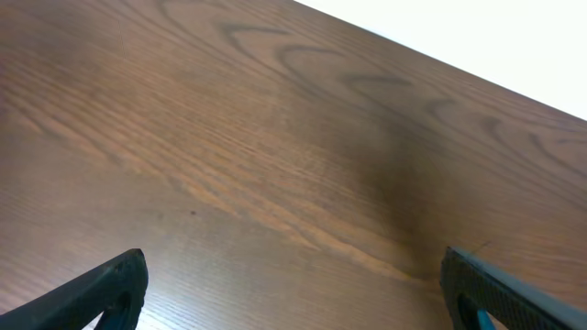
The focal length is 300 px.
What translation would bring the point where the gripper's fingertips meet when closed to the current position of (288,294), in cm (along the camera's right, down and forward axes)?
(-0.3, 11.8, 25.0)

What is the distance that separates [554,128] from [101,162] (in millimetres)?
659

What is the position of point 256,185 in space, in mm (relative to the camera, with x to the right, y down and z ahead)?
(-44, 28, 380)

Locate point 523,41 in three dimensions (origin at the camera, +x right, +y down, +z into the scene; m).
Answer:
(0.310, -0.162, 0.393)

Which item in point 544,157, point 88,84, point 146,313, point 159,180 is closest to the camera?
point 146,313

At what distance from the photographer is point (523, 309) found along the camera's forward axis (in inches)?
2.48

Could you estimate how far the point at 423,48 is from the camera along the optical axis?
460 millimetres

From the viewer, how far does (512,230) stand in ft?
1.324

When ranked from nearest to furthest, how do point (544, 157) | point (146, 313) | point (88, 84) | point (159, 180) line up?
1. point (146, 313)
2. point (159, 180)
3. point (88, 84)
4. point (544, 157)

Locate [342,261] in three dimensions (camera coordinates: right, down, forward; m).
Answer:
(0.063, 0.120, 0.364)

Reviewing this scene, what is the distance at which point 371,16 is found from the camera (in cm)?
44.5

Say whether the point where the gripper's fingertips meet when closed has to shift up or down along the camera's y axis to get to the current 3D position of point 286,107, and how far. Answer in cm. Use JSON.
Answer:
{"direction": "up", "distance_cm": 11.3}

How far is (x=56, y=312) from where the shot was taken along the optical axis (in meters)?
0.060

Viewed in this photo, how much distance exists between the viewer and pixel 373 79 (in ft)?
1.481

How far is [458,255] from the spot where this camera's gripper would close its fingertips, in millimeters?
51

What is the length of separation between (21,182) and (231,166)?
245 mm

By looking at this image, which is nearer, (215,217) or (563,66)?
(215,217)

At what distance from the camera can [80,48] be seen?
41.0 centimetres

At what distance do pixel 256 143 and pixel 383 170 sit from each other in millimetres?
177

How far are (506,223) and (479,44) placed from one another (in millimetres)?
254

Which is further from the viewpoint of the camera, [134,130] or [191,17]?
[191,17]

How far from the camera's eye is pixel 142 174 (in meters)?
0.367

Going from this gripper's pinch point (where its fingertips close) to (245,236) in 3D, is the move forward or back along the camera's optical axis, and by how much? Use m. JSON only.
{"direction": "forward", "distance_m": 0.264}

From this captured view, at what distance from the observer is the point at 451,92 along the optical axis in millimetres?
462

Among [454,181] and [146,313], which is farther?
[454,181]

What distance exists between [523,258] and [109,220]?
0.528m

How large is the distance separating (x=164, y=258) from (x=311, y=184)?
196 millimetres
